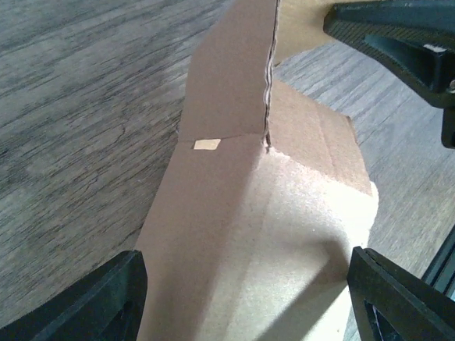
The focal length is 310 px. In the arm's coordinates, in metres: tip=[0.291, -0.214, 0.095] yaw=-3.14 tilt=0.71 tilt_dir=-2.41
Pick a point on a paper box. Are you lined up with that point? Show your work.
Paper box: at (266, 202)
Going straight down, the gripper lands at: (247, 267)
Gap right in the picture ≈ -0.003 m
Gap up in the picture ≈ 0.022 m
Picture right, in the arm's axes = (cos(yaw), sin(yaw)) = (cos(-3.14), sin(-3.14)) = (-1.000, -0.002)
Picture up, in the arm's axes = (-sin(yaw), cos(yaw)) = (0.002, -1.000)
Move = gap right * picture right + gap up * picture up = -0.003 * (-1.000, -0.002) + 0.022 * (0.002, -1.000) = (0.003, -0.022) m
New position = tip + move = (0.291, -0.214) + (0.003, -0.022) = (0.294, -0.236) m
Length of the move = sqrt(0.003^2 + (-0.022)^2) = 0.022 m
Lined up (within 0.02 m)? 0.022 >= 0.02, so no
